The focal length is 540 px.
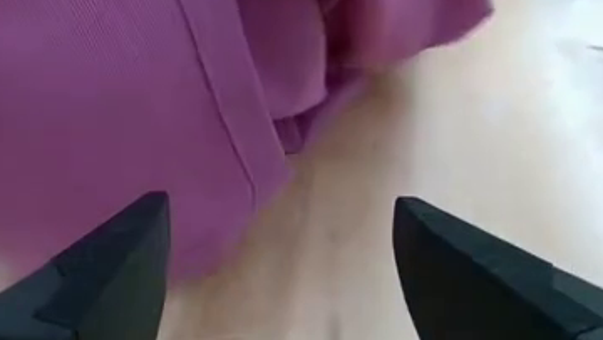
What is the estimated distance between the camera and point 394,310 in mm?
205

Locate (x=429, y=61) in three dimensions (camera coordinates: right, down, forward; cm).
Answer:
(7.2, -6.3, 31.9)

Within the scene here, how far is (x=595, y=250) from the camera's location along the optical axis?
24.7 centimetres

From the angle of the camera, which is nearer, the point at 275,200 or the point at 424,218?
the point at 424,218

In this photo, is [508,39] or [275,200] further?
[508,39]

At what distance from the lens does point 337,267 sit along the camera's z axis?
0.212 meters

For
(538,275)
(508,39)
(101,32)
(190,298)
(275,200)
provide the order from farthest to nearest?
(508,39), (275,200), (190,298), (101,32), (538,275)

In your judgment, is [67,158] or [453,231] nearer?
[453,231]

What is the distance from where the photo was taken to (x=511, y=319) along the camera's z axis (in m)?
0.075

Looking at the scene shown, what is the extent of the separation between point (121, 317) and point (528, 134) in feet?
0.853

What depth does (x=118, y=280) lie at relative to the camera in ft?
0.230

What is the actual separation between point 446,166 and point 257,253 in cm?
10.5

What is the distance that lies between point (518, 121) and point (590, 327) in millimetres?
246

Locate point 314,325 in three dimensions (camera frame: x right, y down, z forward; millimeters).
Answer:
(3, 53, 194)

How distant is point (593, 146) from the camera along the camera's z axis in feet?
0.966

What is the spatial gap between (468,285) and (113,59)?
93mm

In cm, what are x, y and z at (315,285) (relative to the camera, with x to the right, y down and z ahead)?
(0.4, 4.2, 20.4)

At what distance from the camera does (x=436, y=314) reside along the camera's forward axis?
3.67 inches

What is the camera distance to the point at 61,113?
13.0 centimetres

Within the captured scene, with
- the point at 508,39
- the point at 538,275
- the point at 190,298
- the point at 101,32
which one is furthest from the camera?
the point at 508,39

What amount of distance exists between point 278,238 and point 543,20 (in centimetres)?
26.7

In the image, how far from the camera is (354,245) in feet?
0.723

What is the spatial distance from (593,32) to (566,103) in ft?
0.310
